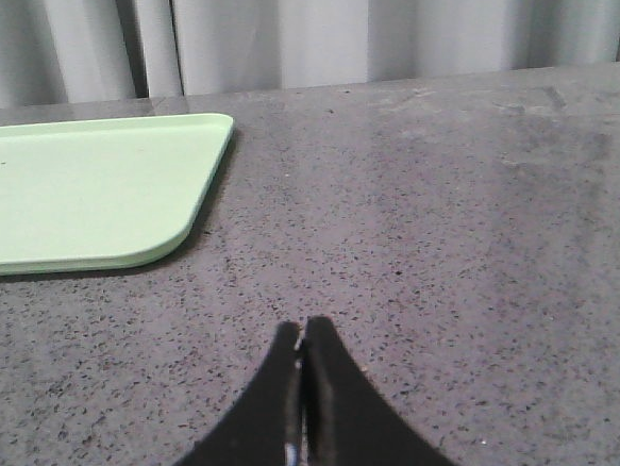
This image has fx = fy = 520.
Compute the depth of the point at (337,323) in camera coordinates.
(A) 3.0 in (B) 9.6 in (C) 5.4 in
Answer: B
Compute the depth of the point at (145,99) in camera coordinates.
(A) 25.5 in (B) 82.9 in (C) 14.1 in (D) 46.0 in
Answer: A
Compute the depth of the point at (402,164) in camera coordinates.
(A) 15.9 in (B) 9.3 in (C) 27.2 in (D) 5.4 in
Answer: A
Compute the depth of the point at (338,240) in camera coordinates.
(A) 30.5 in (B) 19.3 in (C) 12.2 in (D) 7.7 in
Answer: C
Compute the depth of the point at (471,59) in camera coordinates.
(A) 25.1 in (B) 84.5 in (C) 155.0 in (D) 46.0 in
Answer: A
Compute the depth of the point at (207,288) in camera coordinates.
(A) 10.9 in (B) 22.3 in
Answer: A
